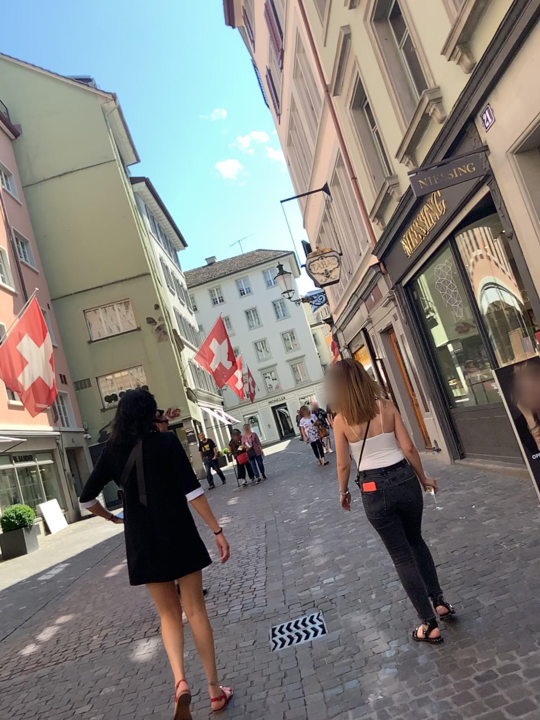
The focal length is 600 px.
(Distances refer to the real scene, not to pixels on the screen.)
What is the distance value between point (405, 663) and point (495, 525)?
209 cm

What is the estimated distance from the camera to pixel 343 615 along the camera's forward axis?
12.8 ft

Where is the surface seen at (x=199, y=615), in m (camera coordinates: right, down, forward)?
(-0.37, 1.35, 3.15)

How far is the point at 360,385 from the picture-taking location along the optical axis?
3355 mm

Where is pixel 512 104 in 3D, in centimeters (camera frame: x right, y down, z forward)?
(182, -192, 454)

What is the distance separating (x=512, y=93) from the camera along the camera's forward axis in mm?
4555

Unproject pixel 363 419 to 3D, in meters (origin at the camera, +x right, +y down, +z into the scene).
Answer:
(0.51, 0.34, 3.34)

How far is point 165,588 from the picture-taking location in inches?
121

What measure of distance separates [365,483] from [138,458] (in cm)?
121

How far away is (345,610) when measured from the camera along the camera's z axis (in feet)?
13.1

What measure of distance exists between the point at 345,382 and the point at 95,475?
4.71 ft

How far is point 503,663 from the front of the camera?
268 cm

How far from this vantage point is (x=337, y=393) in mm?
3393

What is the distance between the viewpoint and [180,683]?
3.01m

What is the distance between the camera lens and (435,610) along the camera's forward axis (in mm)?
3168
